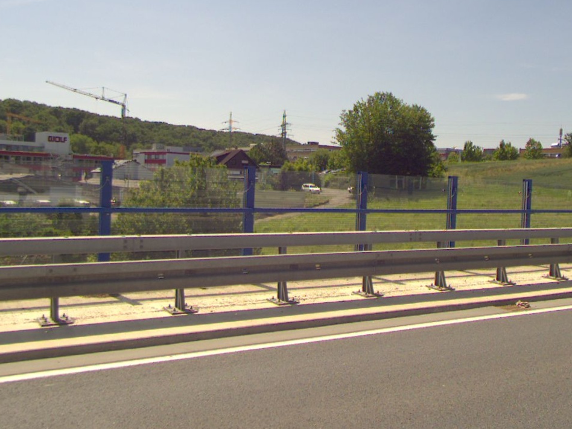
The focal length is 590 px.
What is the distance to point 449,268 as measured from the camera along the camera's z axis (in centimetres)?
976

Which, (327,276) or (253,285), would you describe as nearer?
(253,285)

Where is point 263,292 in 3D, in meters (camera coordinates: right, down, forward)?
(-0.28, 0.93, 7.36)

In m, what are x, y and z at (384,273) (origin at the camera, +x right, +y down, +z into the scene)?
(1.49, 0.84, 9.01)

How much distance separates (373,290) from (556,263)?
4878mm

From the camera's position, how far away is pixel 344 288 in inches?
306

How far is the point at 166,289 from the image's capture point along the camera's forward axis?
723 centimetres

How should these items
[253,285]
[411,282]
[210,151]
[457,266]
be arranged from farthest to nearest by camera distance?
[210,151] → [457,266] → [411,282] → [253,285]

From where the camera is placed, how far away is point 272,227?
7195 mm

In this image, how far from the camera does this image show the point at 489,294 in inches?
321

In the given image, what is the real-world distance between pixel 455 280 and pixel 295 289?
265cm

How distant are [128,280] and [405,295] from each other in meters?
3.44

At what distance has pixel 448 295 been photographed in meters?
7.77

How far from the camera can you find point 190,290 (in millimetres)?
7278

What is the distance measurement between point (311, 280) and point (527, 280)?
135 inches

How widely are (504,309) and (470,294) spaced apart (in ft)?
2.14

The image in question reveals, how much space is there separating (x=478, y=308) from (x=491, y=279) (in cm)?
177

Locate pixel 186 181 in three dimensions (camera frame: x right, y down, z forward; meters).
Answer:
(-6.48, -2.10, 38.70)

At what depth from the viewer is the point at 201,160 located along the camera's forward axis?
40.1 m

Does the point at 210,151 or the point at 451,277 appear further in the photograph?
the point at 210,151

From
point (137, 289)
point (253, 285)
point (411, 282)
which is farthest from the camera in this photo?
point (411, 282)

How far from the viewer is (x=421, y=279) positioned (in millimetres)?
8707
